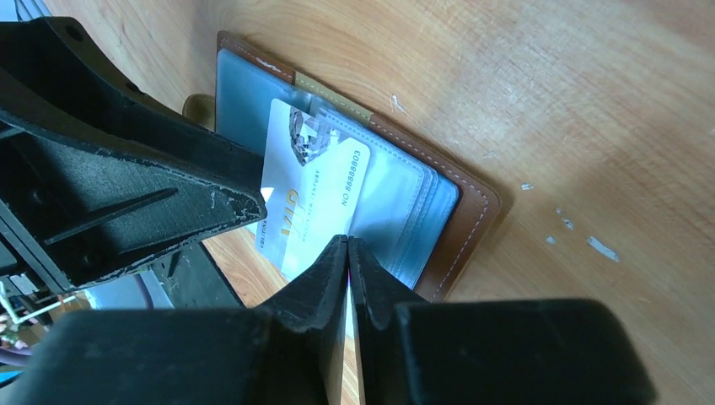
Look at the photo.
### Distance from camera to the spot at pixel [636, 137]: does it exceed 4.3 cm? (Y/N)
Y.

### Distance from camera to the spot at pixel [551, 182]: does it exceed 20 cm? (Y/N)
N.

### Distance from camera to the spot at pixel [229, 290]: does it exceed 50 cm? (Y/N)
N.

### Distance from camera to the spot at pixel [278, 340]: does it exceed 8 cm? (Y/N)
N.

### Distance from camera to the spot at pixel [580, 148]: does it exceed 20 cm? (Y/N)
N.

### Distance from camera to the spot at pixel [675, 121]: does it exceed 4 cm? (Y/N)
Y.

